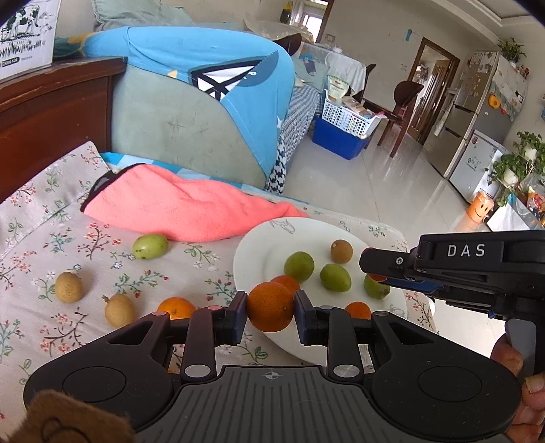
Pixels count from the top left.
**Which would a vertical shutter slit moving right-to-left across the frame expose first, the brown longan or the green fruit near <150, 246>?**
The brown longan.

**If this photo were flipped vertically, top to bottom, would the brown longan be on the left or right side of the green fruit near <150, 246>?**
Right.

